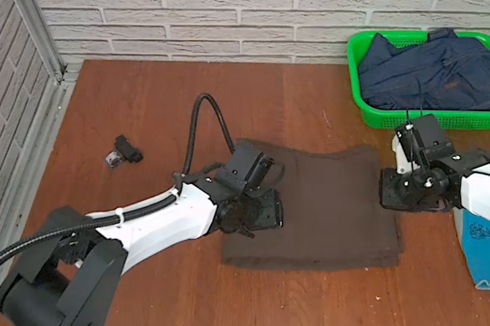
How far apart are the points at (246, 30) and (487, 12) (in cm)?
58.0
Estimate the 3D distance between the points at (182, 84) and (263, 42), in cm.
23.0
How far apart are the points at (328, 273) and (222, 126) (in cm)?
33.8
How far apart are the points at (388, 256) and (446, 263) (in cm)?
11.2
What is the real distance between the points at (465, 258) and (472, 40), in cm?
52.9
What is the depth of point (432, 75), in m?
1.151
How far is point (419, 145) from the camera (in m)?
0.732
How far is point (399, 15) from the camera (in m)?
1.175
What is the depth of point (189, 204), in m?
0.609
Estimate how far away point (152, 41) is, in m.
1.233
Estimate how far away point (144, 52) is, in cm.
125.1
